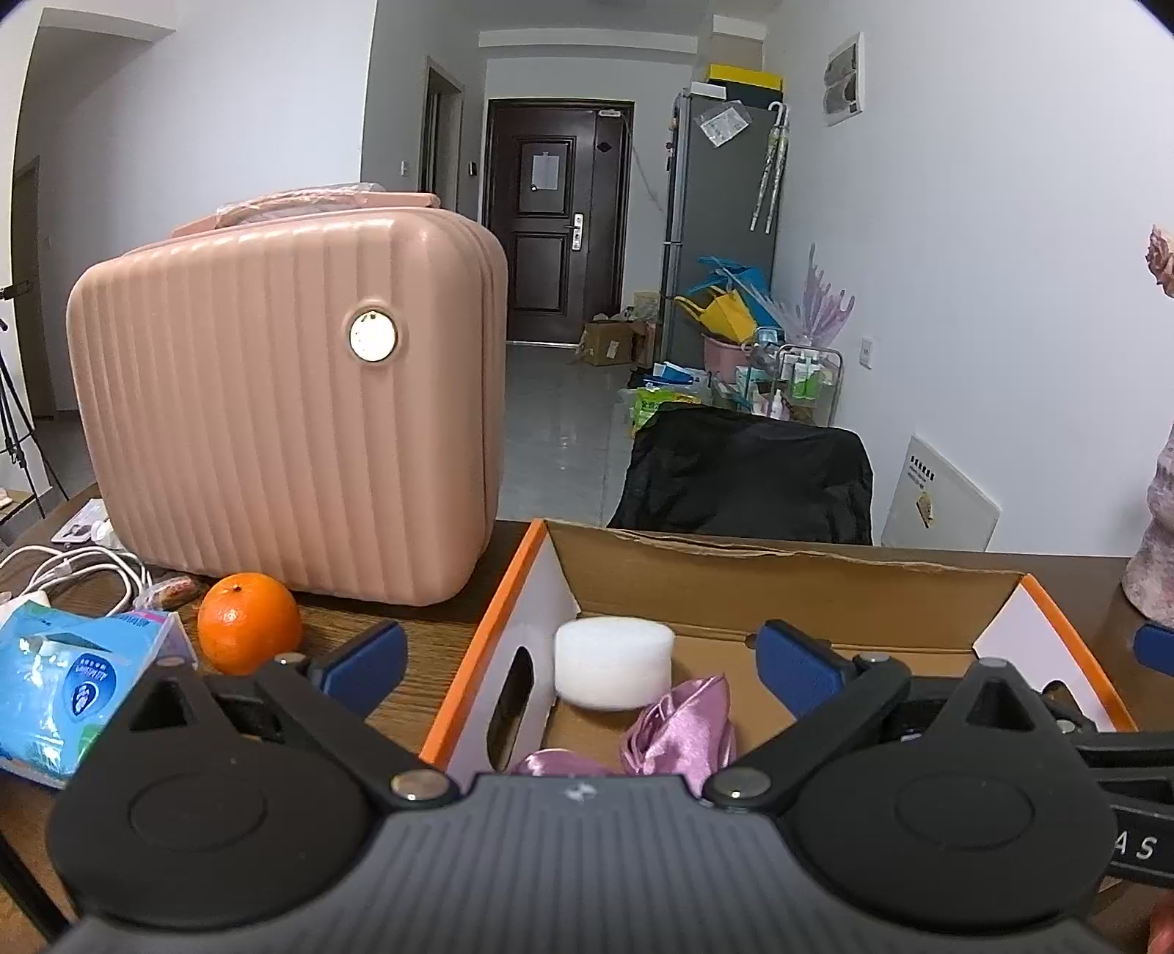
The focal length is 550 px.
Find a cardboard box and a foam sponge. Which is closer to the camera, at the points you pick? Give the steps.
Cardboard box: pixel (605, 343), depth ≈ 401.0 cm
Foam sponge: pixel (613, 664), depth ≈ 25.3 cm
Depths: 25.3 < 401.0
Answer: foam sponge
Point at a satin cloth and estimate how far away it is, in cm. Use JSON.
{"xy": [682, 733], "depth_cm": 20.0}
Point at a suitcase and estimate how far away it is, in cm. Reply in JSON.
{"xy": [291, 376], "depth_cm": 25.2}
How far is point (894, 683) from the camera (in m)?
0.081
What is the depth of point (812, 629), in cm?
31.8
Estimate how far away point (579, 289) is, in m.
4.327
